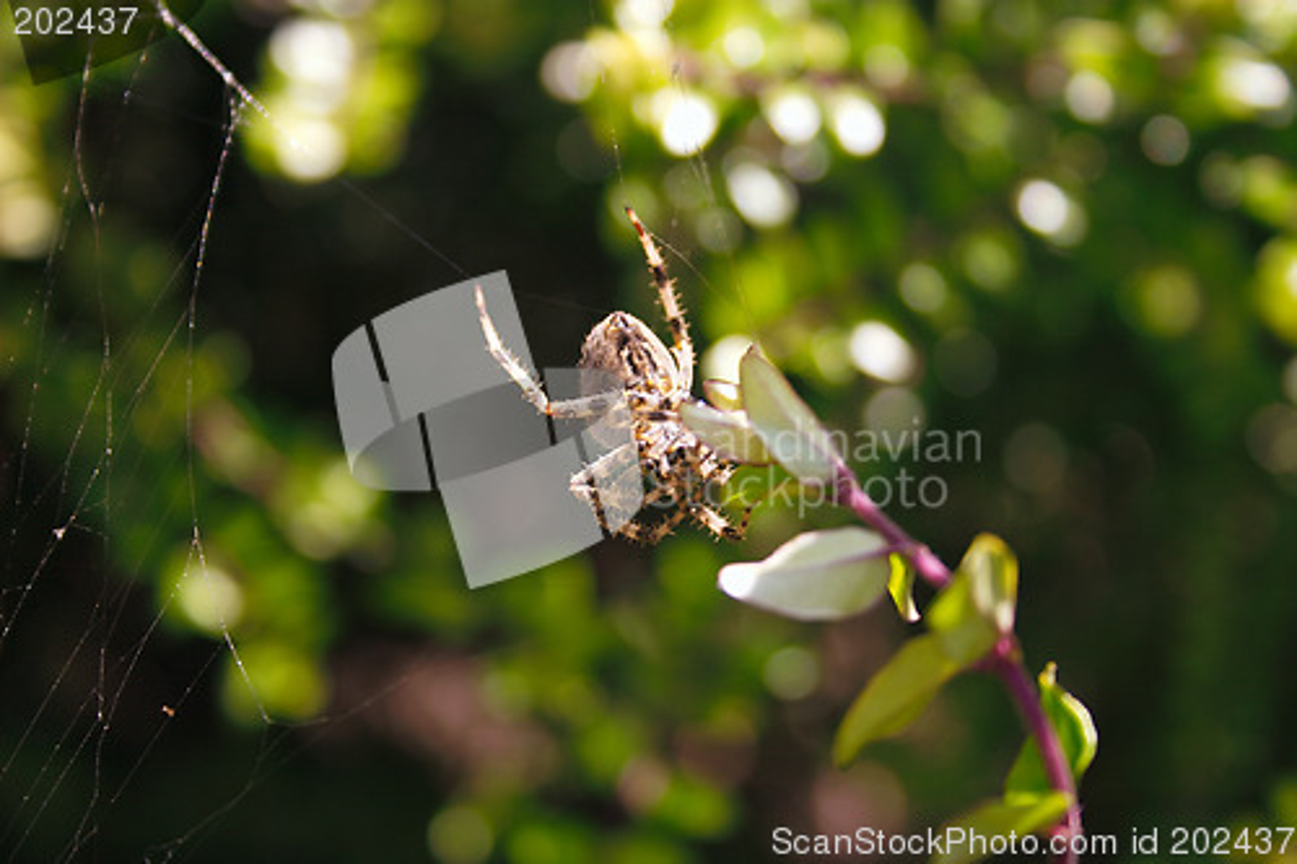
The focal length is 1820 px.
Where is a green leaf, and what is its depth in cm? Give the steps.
Position in the image: (815, 574)
Opposite edges: (722, 590), (888, 564)
Size in pixels = √((888 − 722)² + (590 − 564)²) = 168 px
True size ≈ 1.3 cm
Distance = focal length × true size / size in pixels = 1820 × 1.3 / 168 = 14.1 cm
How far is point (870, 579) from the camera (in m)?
0.141
